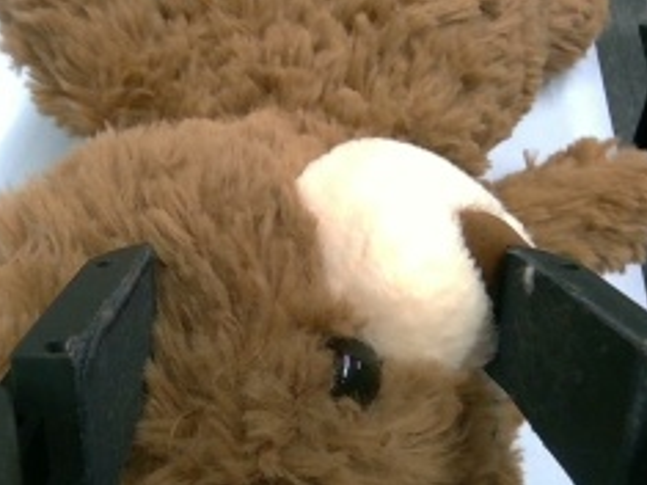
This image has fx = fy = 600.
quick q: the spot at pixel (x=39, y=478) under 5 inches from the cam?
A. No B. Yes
B

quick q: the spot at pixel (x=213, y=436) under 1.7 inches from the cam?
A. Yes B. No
B

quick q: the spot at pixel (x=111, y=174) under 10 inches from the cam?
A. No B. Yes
B

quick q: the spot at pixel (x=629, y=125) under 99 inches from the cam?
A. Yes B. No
A

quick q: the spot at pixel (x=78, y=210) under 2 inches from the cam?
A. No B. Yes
A

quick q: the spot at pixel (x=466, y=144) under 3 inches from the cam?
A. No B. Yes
A

